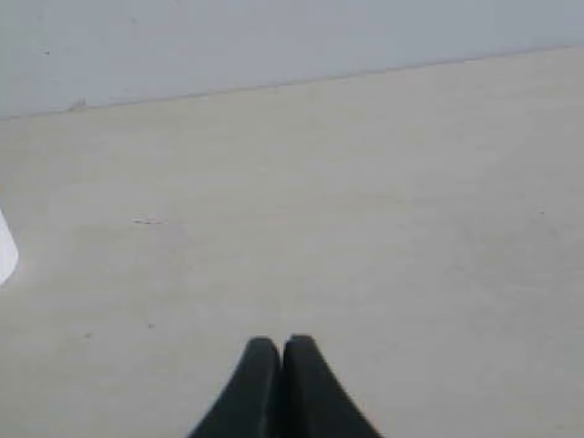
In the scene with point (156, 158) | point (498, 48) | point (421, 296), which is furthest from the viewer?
point (498, 48)

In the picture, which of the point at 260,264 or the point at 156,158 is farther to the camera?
the point at 156,158

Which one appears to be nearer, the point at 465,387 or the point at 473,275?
the point at 465,387

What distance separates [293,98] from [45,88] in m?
0.269

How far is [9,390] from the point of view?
13.79 inches

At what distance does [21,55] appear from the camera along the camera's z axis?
63.7 centimetres

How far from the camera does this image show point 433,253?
40.9 cm

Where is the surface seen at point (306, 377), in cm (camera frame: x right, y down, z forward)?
(0.2, 2.6, 9.8)

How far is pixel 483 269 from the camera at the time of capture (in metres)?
0.391

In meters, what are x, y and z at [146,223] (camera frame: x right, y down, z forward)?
(-0.114, 0.003, 0.475)

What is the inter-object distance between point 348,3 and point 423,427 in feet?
1.496

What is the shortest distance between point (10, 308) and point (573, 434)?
34.5cm

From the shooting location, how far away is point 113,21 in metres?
0.622

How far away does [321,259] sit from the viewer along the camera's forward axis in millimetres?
417

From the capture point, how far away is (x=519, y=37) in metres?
0.657

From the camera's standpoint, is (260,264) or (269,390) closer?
(269,390)

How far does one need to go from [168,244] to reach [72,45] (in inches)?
11.93

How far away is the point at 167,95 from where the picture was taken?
672mm

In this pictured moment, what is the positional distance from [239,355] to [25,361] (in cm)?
13.1

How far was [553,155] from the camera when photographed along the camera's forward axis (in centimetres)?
49.2

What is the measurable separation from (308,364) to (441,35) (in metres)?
0.608

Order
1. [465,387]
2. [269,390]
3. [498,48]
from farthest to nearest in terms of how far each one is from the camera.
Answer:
[498,48] → [465,387] → [269,390]

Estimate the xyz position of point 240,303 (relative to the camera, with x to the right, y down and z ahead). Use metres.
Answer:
(-0.033, 0.054, 0.389)
